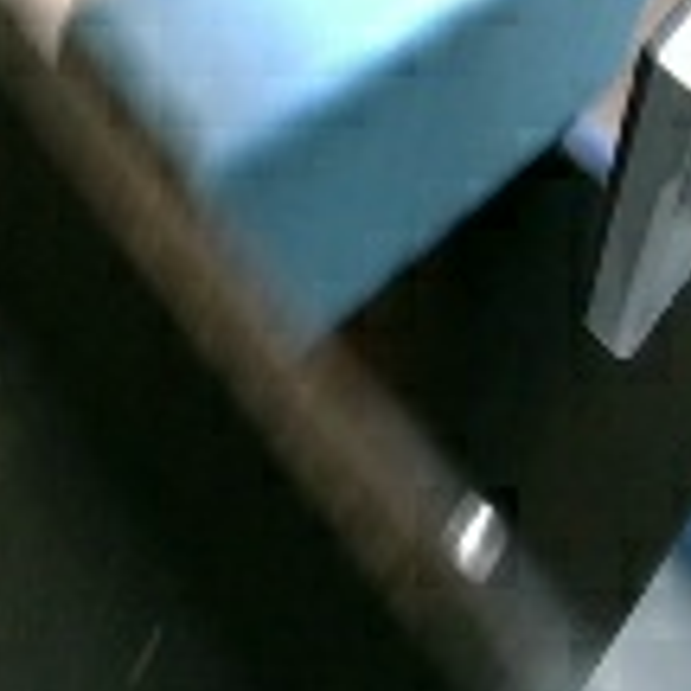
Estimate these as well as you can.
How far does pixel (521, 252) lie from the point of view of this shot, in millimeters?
180 mm

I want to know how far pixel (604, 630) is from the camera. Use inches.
6.9 in

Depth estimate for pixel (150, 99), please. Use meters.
0.103 m

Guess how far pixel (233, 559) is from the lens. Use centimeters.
11.2 cm

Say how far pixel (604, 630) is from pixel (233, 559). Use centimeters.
8.8 cm

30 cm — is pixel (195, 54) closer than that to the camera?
yep

